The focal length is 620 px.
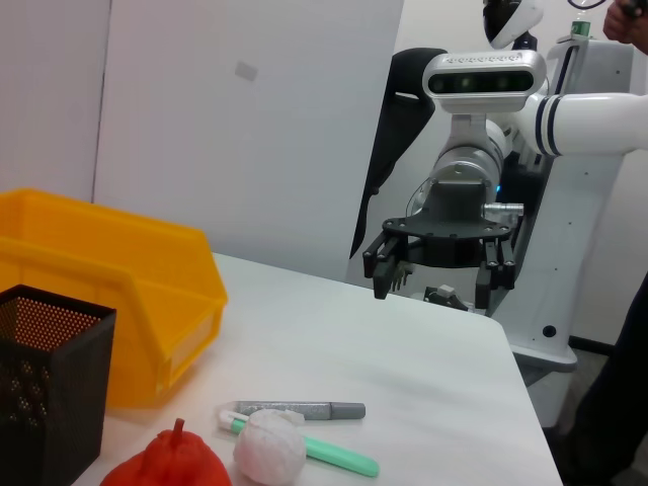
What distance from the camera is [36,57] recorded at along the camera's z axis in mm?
703

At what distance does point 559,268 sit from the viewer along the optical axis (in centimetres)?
210.6

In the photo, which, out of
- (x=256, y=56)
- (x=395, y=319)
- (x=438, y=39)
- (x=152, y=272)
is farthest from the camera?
(x=438, y=39)

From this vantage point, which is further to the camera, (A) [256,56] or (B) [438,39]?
(B) [438,39]

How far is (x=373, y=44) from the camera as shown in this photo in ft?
2.87

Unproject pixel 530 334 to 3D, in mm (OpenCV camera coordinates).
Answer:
(741, 310, 2166)

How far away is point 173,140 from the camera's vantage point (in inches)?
36.00

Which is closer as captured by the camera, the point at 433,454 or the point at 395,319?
the point at 433,454

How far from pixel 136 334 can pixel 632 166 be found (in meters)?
2.87

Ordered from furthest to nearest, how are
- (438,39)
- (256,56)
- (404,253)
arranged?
(438,39), (256,56), (404,253)

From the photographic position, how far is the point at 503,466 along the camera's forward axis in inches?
20.19

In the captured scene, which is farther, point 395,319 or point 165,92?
point 165,92

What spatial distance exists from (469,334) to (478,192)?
33.3 centimetres

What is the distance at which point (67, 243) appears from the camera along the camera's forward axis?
59.0cm

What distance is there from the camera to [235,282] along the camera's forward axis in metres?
0.80

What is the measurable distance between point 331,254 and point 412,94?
5.250 ft

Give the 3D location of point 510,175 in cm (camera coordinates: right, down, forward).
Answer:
(64.1, -23.3, 205.5)

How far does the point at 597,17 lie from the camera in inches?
102.47

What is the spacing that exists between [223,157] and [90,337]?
576mm

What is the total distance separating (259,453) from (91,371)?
12.3 centimetres

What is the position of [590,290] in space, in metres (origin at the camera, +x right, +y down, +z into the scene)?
(1.310, 0.213, 2.983)

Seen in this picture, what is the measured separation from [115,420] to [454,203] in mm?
314

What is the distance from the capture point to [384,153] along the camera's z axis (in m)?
2.29
